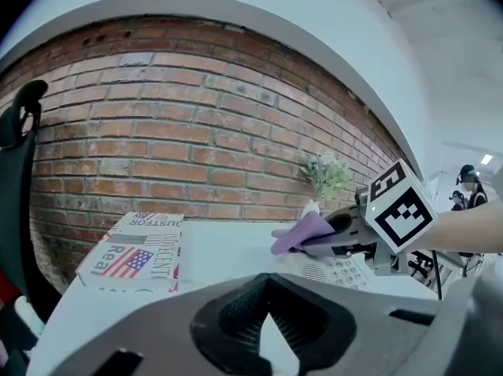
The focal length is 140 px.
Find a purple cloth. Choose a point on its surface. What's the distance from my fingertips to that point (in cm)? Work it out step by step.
Where the fingertips would meet: pixel (275, 270), depth ≈ 11.0 cm
Purple cloth: pixel (311, 225), depth ≈ 20.6 cm
Forward = object depth - fingertip depth = 20.6 - 11.0 = 9.6 cm
Right of the fingertips ≈ 6.3 cm
Down from the fingertips ≈ -2.6 cm
Total distance = √(forward² + right² + down²) = √(9.6² + 6.3² + (-2.6)²) = 11.8 cm
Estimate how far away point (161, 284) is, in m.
0.161
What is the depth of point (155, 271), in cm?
16.3
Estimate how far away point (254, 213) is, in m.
0.509
